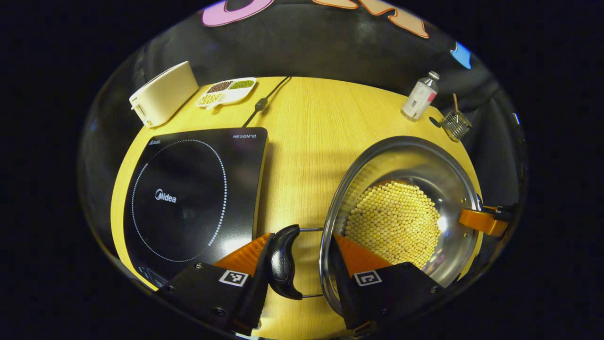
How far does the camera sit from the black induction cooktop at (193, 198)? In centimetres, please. About 15 cm.
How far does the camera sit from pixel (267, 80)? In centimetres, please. About 36 cm.
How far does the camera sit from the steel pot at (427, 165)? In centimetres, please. About 17 cm.
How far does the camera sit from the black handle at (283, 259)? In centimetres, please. About 10 cm.
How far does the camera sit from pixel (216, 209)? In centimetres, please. About 15 cm.
